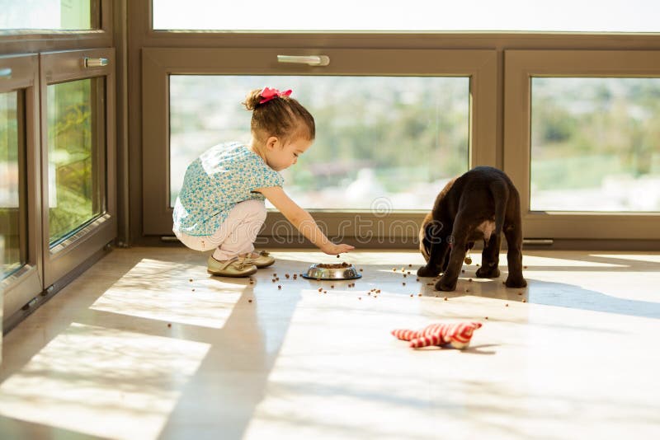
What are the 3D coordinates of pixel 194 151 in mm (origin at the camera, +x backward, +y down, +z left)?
(-4023, -284, 559)

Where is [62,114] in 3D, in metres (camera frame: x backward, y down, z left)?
(-3.22, -0.35, 0.88)

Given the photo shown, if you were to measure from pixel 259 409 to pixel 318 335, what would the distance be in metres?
0.61

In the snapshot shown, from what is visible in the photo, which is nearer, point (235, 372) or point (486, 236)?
point (235, 372)

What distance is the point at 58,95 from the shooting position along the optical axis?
315 cm

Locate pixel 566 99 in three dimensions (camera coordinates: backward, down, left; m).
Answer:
(-3.95, -0.49, -0.96)

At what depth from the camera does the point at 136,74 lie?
3.95 meters

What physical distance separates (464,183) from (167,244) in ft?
4.58

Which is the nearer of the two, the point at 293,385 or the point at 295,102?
the point at 293,385

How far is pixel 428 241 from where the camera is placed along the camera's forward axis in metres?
3.37

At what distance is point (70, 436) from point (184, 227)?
173 centimetres

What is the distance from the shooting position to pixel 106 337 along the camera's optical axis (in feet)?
8.29

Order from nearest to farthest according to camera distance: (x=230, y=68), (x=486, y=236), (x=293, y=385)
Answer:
(x=293, y=385) → (x=486, y=236) → (x=230, y=68)

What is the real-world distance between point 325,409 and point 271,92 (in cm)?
174

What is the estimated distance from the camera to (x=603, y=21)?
3.93 metres

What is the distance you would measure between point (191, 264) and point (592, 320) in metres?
1.54

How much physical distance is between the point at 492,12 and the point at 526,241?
3.06 ft

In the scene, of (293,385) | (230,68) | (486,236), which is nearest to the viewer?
(293,385)

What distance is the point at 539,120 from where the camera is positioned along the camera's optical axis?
13.0ft

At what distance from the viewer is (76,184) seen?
11.3 feet

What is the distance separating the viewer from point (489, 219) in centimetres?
312

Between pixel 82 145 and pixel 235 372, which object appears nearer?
pixel 235 372

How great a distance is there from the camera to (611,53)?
3.89 metres
